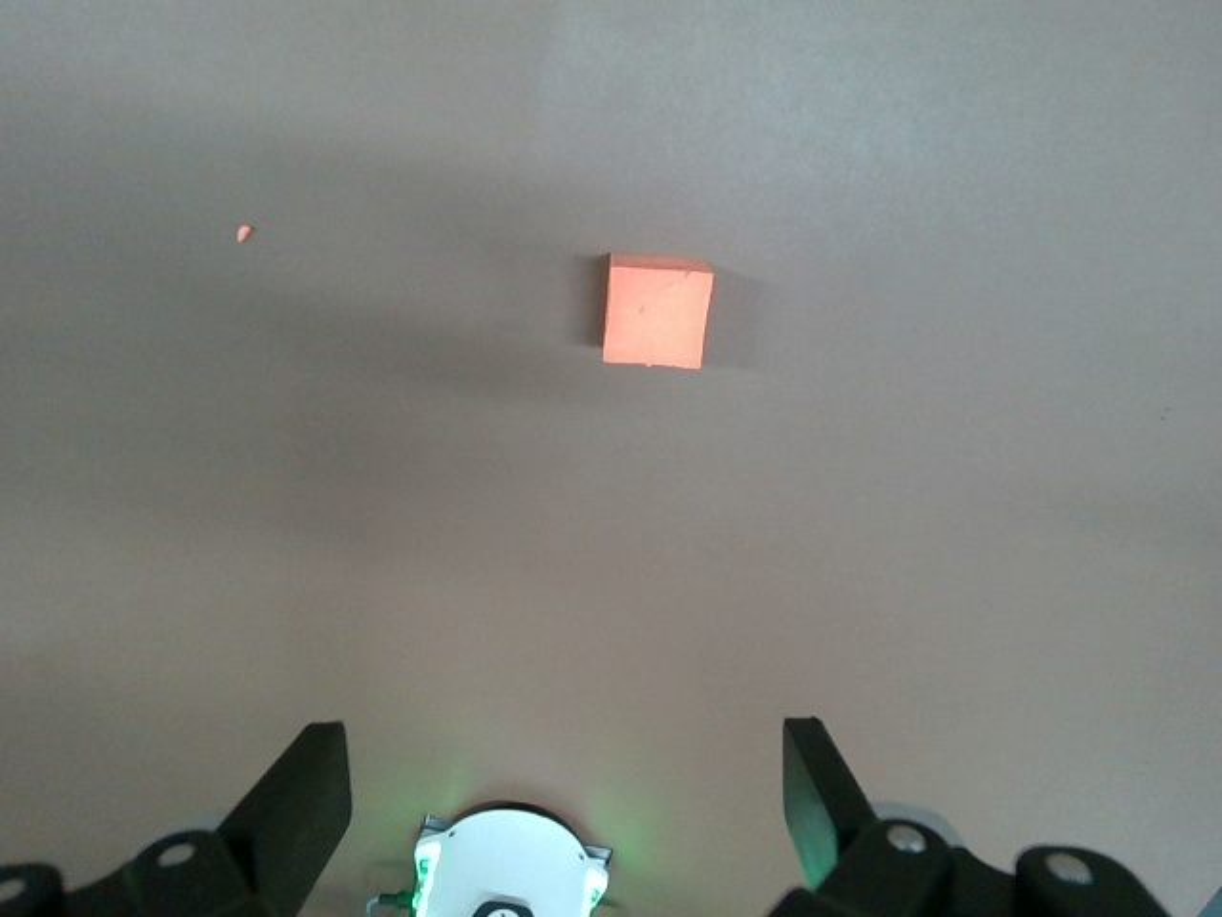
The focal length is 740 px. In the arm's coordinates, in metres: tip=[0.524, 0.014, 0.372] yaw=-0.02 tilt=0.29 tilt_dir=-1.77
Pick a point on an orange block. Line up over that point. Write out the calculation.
Orange block: pixel (659, 310)
Going straight down, the gripper lands at: (619, 353)
Error right in the picture ≈ 0.024 m
Error up in the picture ≈ 0.026 m
Picture right, in the arm's axes = (cos(yaw), sin(yaw)) = (cos(-0.02), sin(-0.02)) = (1.000, -0.020)
Picture up, in the arm's axes = (-sin(yaw), cos(yaw)) = (0.020, 1.000)
Move = error right · picture right + error up · picture up = 0.024 · (1.000, -0.020) + 0.026 · (0.020, 1.000) = (0.025, 0.026) m
New position = tip + move = (0.524, 0.014) + (0.025, 0.026) = (0.549, 0.040) m
Distance to move = √(0.025² + 0.026²) = 0.036 m
Lined up to begin with (within 0.02 m)? 0.036 ≥ 0.02, so no
